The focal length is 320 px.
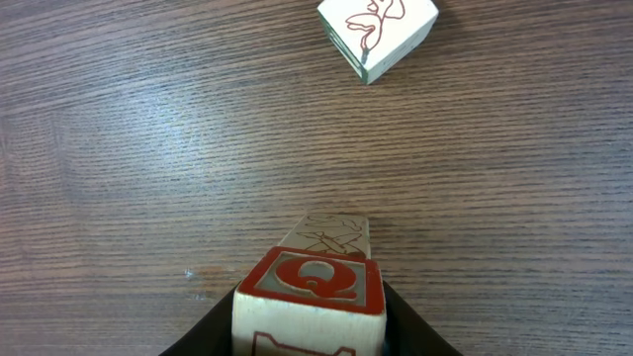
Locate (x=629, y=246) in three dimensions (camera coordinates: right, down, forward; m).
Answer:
(0.130, 0.029, 0.131)

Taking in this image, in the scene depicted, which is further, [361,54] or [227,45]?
[227,45]

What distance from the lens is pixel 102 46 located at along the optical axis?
162 mm

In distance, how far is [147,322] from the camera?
0.574ft

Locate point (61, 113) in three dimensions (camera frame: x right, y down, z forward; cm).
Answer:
(-13.5, -3.4, 17.1)

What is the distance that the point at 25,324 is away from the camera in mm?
190

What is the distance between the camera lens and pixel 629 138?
127 millimetres

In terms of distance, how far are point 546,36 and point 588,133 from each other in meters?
0.043

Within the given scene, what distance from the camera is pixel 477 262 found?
0.466 feet

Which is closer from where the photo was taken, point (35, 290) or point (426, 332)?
point (426, 332)

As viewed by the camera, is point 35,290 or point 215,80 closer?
point 215,80

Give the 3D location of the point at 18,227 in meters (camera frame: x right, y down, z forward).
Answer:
(-0.170, 0.029, 0.183)

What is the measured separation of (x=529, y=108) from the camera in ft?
0.433

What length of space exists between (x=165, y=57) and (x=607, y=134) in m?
0.198

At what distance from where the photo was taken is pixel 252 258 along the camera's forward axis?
0.160 meters

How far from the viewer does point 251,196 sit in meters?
0.157

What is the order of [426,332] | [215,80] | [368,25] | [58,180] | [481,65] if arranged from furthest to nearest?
[58,180]
[215,80]
[481,65]
[368,25]
[426,332]

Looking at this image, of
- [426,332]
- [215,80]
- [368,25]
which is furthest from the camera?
[215,80]

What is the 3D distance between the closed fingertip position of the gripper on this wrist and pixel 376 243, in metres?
0.062

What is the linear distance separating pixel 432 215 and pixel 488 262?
32 millimetres

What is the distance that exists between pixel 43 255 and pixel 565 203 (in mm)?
268

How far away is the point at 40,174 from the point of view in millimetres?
177

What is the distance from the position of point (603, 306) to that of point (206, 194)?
0.185 m

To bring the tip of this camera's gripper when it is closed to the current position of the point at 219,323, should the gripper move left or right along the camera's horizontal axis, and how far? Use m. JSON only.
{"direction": "left", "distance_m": 0.019}

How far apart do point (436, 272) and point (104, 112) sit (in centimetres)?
18.4

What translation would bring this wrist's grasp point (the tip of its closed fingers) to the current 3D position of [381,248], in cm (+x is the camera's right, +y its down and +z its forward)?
(3.2, -0.2, 5.4)

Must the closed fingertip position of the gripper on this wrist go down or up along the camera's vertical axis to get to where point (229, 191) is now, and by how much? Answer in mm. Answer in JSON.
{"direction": "up", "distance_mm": 28}
